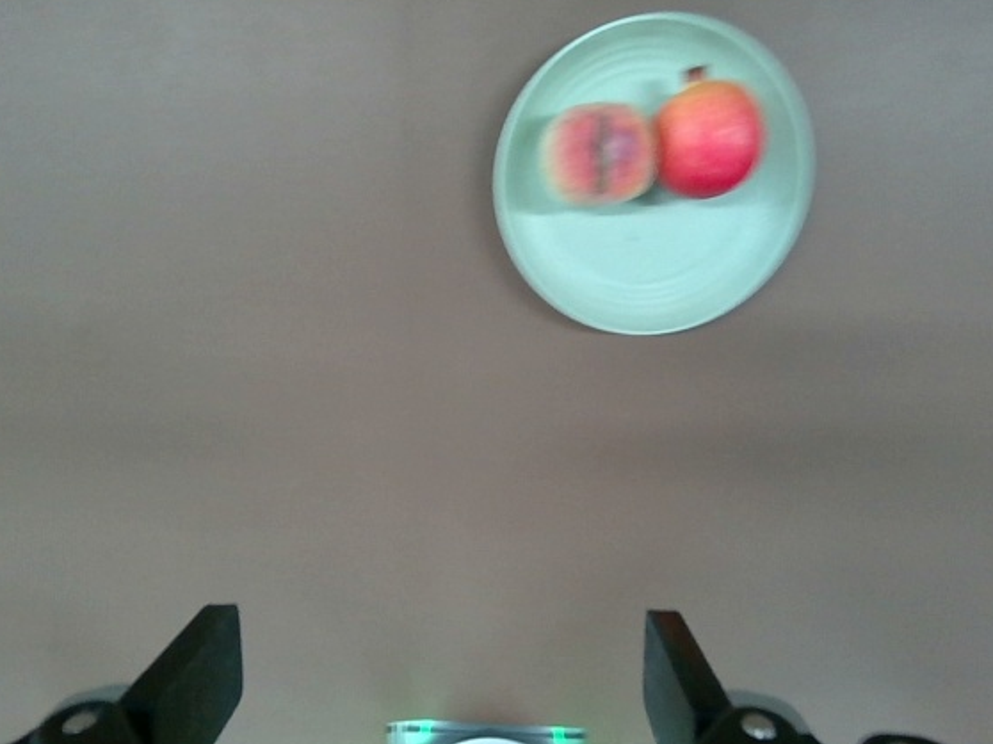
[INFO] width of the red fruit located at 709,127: 0.074 meters
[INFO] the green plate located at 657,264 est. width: 0.234 meters
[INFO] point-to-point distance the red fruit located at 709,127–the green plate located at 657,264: 0.113 meters
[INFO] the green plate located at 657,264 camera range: 0.533 meters
